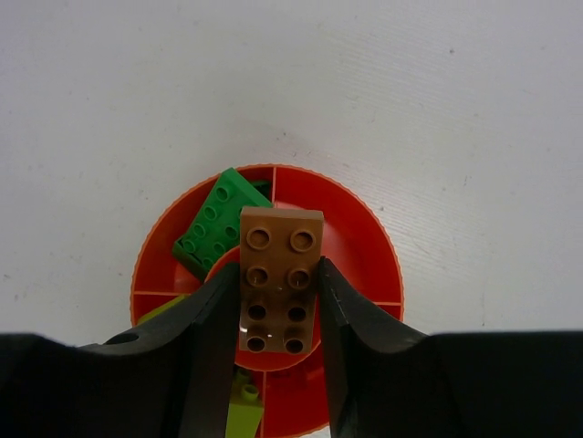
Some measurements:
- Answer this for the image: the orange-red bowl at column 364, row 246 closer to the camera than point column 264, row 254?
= no
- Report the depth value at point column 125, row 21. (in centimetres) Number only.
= 30.8
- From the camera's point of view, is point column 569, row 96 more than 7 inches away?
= yes
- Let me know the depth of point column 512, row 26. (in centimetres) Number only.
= 31.7
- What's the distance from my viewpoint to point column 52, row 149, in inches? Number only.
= 11.6
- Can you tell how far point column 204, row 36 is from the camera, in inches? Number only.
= 12.1
